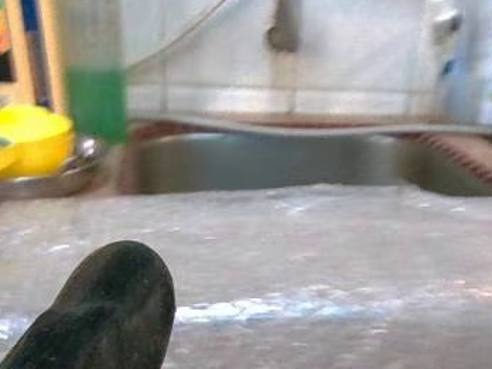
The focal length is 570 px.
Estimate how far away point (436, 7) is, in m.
0.771
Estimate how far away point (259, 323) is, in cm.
34.5
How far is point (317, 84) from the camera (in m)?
0.871
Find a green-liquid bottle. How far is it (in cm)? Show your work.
Position in the image: (94, 51)
Opposite edges: (67, 44), (122, 40)
Size in pixels = sqrt((122 - 67)^2 + (44 - 40)^2) = 55 px
Real size ≈ 5.7 cm
Distance = focal length * real size / size in pixels = 570 * 5.7 / 55 = 59.1 cm
